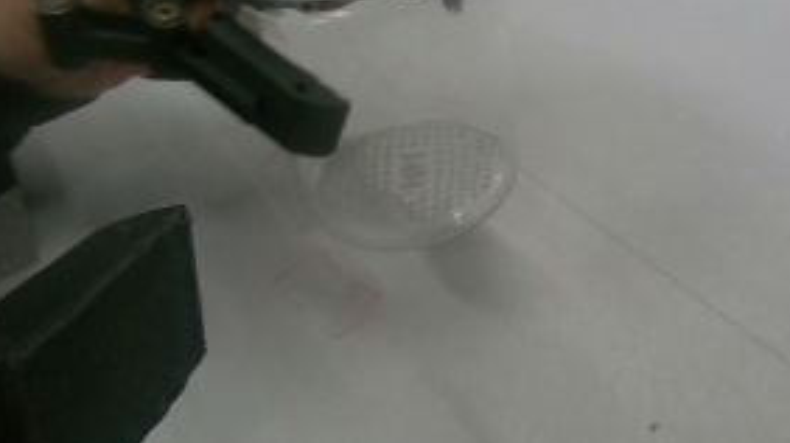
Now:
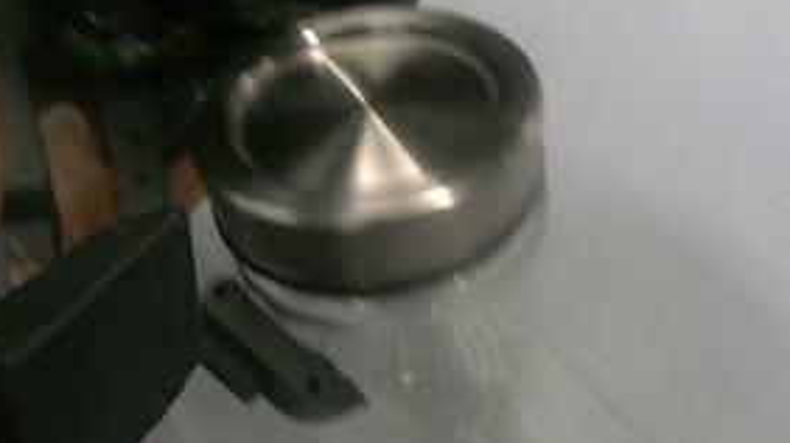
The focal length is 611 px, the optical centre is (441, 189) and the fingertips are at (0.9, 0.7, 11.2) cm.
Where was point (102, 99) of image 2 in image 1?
out of view
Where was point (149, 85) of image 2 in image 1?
out of view
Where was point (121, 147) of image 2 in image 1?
out of view
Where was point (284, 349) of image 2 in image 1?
[276, 64]
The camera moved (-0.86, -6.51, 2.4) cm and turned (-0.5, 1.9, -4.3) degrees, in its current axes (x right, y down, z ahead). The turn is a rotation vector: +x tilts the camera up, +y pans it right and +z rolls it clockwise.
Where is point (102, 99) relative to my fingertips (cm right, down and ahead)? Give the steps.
Same point in image 1: out of view, so can't triangulate
Estimated depth ≈ 13.1 cm
Right of the camera = (x − centre x) × depth ÷ focal length = (102 − 441) × 13.1 ÷ 611 = -7.3 cm
Down from the camera = (y − centre y) × depth ÷ focal length = (99 − 189) × 13.1 ÷ 611 = -1.9 cm
From the fingertips = (right, down, depth) − fingertips = (-7.3, -1.9, 13.1) − (0.9, 0.7, 11.2) = (-8.2, -2.6, 1.9) cm
Would the fingertips close on that exact spot? no
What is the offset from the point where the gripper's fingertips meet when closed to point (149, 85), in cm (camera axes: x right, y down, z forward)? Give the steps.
Same point in image 1: out of view, so can't triangulate
Estimated depth ≈ 13.7 cm
Right of the camera = (x − centre x) × depth ÷ focal length = (149 − 441) × 13.7 ÷ 611 = -6.5 cm
Down from the camera = (y − centre y) × depth ÷ focal length = (85 − 189) × 13.7 ÷ 611 = -2.3 cm
From the fingertips = (right, down, depth) − fingertips = (-6.5, -2.3, 13.7) − (0.9, 0.7, 11.2) = (-7.4, -3.0, 2.5) cm
Would the fingertips close on that exact spot? no
